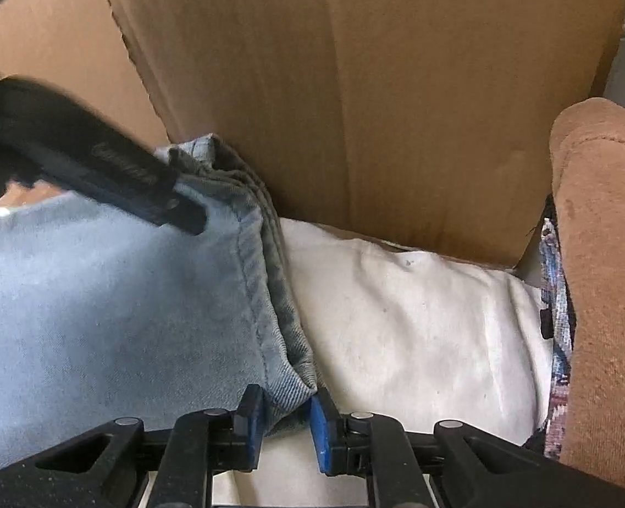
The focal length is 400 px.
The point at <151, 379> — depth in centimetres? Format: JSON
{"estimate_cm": 17.7}
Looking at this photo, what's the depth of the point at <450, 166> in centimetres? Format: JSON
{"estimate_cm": 18.1}
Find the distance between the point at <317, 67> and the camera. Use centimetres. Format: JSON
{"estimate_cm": 16.6}
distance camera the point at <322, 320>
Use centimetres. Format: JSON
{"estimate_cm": 19.6}
